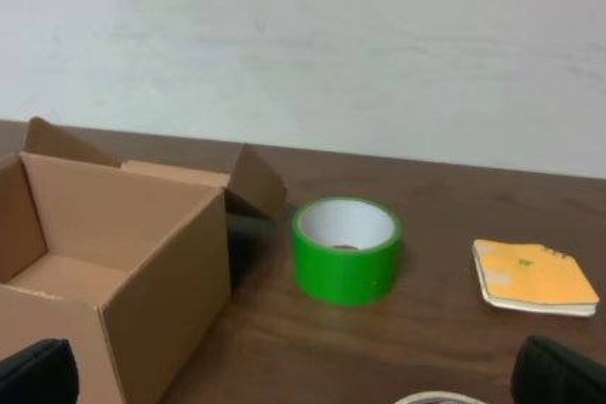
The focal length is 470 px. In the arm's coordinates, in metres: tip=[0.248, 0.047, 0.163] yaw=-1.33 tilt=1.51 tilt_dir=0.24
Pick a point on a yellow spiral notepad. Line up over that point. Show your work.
Yellow spiral notepad: at (533, 281)
Where the gripper would land: below the image
Gap right in the image: about 0.185 m
Gap up in the image: about 0.223 m
Image right, in the arm's axes = (cos(yaw), sin(yaw)) = (cos(-1.33), sin(-1.33)) = (0.238, -0.971)
Image up, in the arm's axes = (-sin(yaw), cos(yaw)) = (0.971, 0.238)
Move = gap right * image right + gap up * image up = 0.185 * (0.238, -0.971) + 0.223 * (0.971, 0.238) = (0.261, -0.127) m
Target = tip + move = (0.248, 0.047) + (0.261, -0.127) = (0.509, -0.080) m
Length of the move = sqrt(0.261^2 + (-0.127)^2) = 0.290 m
Lined up before moving (within 0.02 m)? 0.290 >= 0.02, so no
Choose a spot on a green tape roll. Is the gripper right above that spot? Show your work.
Green tape roll: at (346, 229)
Where the gripper would land: below the image
Gap right in the image: about 0.045 m
Gap up in the image: about 0.293 m
Image right, in the arm's axes = (cos(yaw), sin(yaw)) = (cos(-1.33), sin(-1.33)) = (0.238, -0.971)
Image up, in the arm's axes = (-sin(yaw), cos(yaw)) = (0.971, 0.238)
Move = gap right * image right + gap up * image up = 0.045 * (0.238, -0.971) + 0.293 * (0.971, 0.238) = (0.295, 0.026) m
Target = tip + move = (0.248, 0.047) + (0.295, 0.026) = (0.543, 0.073) m
Length of the move = sqrt(0.295^2 + 0.026^2) = 0.296 m
Lined up (within 0.02 m)? 0.296 >= 0.02, so no
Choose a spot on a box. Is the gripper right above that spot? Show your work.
Box: at (63, 246)
Where the gripper would land: below the image
Gap right in the image: about -0.208 m
Gap up in the image: about 0.277 m
Image right, in the arm's axes = (cos(yaw), sin(yaw)) = (cos(-1.33), sin(-1.33)) = (0.238, -0.971)
Image up, in the arm's axes = (-sin(yaw), cos(yaw)) = (0.971, 0.238)
Move = gap right * image right + gap up * image up = -0.208 * (0.238, -0.971) + 0.277 * (0.971, 0.238) = (0.219, 0.268) m
Target = tip + move = (0.248, 0.047) + (0.219, 0.268) = (0.467, 0.315) m
Length of the move = sqrt(0.219^2 + 0.268^2) = 0.346 m
Lined up (within 0.02 m)? 0.346 >= 0.02, so no
